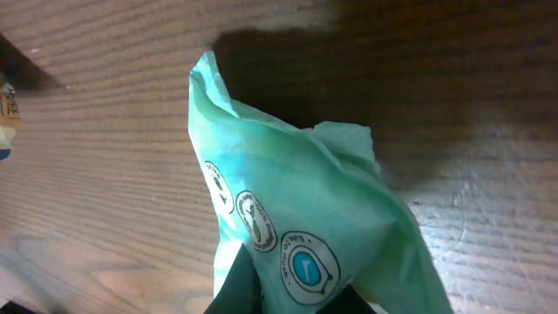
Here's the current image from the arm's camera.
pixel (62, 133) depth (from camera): 135 millimeters
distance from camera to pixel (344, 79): 71 millimeters
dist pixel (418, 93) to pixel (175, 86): 72 millimeters
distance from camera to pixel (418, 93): 66 millimeters
